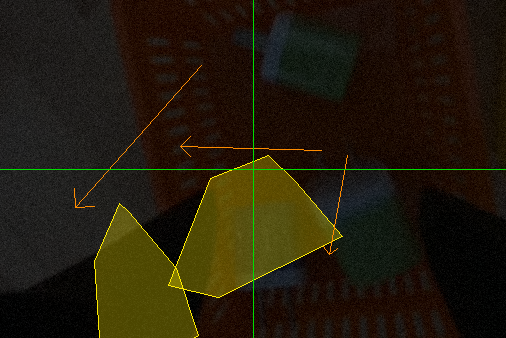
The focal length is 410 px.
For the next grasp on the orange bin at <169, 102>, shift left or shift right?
left
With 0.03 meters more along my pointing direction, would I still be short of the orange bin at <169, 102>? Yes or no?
Yes.
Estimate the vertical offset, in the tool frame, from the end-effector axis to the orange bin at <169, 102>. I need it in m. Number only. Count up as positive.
+0.014
